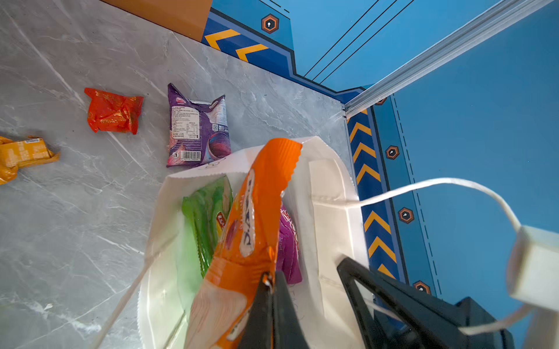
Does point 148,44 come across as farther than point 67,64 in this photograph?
Yes

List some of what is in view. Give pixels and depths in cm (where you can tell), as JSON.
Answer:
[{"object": "red packet", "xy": [113, 111], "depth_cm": 33.1}, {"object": "white cord handle", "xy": [453, 181]}, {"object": "green chip bag", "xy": [208, 217]}, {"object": "orange packet", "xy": [24, 156]}, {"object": "purple packet", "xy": [287, 241]}]

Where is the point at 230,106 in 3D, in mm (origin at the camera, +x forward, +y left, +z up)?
(492, 105, 153)

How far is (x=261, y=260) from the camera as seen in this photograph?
0.088m

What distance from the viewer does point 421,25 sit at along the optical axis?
0.505 m

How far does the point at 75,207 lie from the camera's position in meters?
0.300

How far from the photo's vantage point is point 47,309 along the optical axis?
0.263 meters

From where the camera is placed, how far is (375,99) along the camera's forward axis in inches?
28.45

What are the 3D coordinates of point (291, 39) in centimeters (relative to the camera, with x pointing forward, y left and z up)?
(52.2, -5.0, 32.9)

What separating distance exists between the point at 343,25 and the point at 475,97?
0.382 m

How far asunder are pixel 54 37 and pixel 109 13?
109 millimetres

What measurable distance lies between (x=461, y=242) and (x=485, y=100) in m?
0.341

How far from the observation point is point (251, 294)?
86 mm

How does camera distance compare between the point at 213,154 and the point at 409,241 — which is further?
the point at 409,241

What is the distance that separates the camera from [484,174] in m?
0.476

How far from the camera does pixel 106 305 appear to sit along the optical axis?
29.3cm

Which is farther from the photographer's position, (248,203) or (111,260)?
(111,260)

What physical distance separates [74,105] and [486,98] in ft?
2.892
